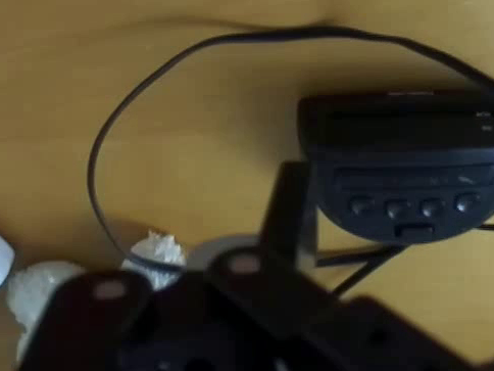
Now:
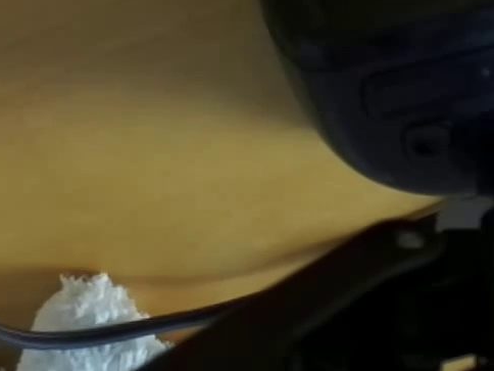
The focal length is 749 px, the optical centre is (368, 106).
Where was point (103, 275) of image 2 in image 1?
[171, 236]
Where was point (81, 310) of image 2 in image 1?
[157, 251]
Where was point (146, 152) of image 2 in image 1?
[215, 175]
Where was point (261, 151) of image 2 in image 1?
hidden
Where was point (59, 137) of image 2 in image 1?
[174, 155]
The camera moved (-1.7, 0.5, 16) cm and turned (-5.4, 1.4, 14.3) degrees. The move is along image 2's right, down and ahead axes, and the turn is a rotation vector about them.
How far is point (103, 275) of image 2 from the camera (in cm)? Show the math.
Same point in image 1: (171, 236)
Lens distortion: small
Without the rotation = (171, 236) rotated by (5.4, -1.4, -14.3) degrees = (184, 212)
Shift in x = 184 − 103 = 81 px
Pixels from centre = 184 − 368 = -184 px
Depth = (focal length × move right − pixels from centre × move ahead) ÷ shift = (749 × (-1.7) − (-184) × 16) ÷ 81 = (-1273.3 − (-2944)) ÷ 81 = 1670.7 ÷ 81 = 20.6 cm
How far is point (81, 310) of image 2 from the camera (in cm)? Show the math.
Same point in image 1: (157, 251)
Lens distortion: small
Without the rotation = (157, 251) rotated by (5.4, -1.4, -14.3) degrees = (174, 229)
Shift in x = 174 − 81 = 93 px
Pixels from centre = 174 − 368 = -194 px
Depth = (focal length × move right − pixels from centre × move ahead) ÷ shift = (749 × (-1.7) − (-194) × 16) ÷ 93 = (-1273.3 − (-3104)) ÷ 93 = 1830.7 ÷ 93 = 19.7 cm
